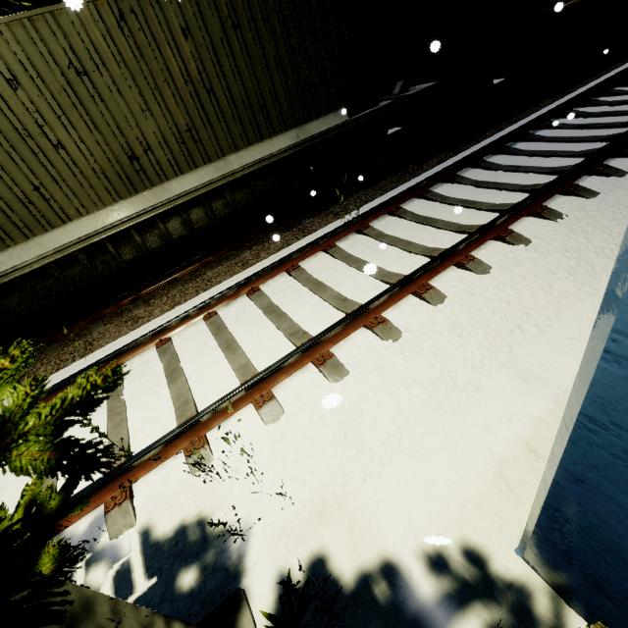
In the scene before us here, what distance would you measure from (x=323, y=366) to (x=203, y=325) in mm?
2314

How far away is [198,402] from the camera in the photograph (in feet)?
11.8

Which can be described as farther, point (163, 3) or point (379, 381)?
point (163, 3)

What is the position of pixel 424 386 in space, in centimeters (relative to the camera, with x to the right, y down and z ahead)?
(105, 69, 300)

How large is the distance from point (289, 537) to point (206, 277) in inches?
198

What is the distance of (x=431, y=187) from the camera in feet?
20.9

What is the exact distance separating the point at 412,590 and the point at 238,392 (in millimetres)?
2056

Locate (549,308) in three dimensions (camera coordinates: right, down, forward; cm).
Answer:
(250, -6, 333)

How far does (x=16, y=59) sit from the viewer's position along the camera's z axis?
419cm

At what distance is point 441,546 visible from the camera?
209 cm

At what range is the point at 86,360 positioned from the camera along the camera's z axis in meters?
5.23

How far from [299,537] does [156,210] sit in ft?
17.8

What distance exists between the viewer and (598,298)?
3.27 metres

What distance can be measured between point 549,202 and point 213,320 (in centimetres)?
533

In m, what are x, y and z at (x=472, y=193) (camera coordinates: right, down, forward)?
(2.89, -2.19, 5.72)

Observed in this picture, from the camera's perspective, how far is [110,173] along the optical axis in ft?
17.0

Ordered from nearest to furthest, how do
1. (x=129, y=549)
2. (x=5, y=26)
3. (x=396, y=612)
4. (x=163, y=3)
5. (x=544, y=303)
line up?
(x=396, y=612), (x=129, y=549), (x=544, y=303), (x=5, y=26), (x=163, y=3)

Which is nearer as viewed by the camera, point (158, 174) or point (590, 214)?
point (590, 214)

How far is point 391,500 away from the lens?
2.38 m

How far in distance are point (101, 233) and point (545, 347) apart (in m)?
6.42

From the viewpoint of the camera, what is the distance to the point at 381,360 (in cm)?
329

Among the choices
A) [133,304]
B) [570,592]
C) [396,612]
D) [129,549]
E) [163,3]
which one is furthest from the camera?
[133,304]

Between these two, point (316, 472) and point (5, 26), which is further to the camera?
point (5, 26)
